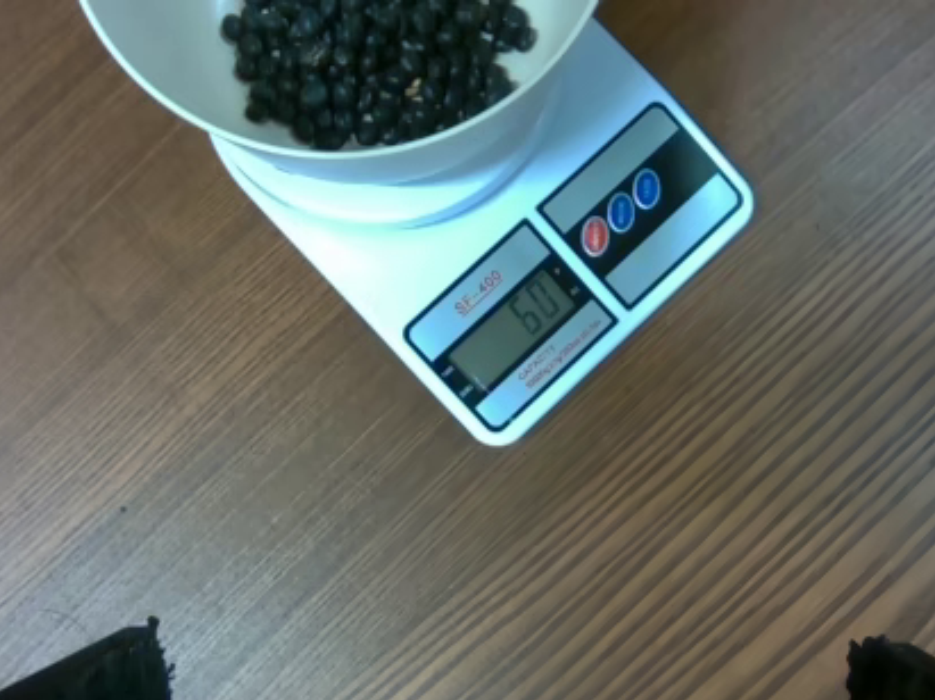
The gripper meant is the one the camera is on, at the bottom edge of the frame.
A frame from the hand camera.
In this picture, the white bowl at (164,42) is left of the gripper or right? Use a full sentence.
In the photo, the white bowl is found to the left of the gripper.
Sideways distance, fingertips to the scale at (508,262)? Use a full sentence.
The left/right gap between the gripper fingers and the scale measures 0.8 cm left.
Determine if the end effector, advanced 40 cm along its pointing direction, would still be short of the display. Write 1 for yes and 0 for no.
0
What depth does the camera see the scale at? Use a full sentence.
The scale has a depth from the camera of 29.2 cm.
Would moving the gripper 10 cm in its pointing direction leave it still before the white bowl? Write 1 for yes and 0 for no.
1
